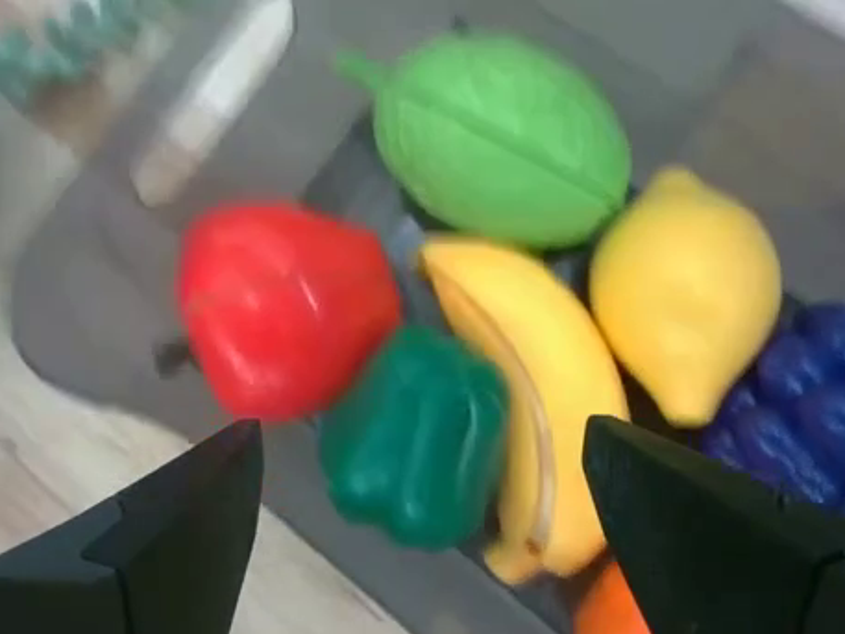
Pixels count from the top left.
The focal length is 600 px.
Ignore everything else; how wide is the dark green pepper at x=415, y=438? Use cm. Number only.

4.2

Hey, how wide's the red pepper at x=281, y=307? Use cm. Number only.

5.3

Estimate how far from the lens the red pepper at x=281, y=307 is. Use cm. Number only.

14.3

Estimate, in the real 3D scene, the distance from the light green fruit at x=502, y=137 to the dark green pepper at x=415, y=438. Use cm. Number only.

7.4

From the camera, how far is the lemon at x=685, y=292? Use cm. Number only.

13.9

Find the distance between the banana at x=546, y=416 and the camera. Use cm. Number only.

14.7

